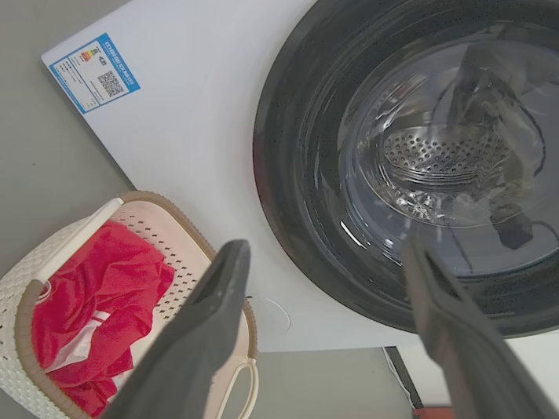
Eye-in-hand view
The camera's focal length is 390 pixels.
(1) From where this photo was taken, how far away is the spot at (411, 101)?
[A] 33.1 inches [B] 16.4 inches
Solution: B
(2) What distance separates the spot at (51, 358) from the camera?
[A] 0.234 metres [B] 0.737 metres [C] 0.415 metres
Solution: C
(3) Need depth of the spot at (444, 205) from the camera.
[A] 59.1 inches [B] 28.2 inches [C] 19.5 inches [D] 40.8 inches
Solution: C
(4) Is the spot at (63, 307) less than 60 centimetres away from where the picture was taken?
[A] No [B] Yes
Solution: B
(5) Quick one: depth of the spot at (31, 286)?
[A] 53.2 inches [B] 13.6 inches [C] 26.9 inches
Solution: B
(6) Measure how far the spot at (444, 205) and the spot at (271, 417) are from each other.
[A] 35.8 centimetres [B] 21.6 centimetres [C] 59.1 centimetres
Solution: C
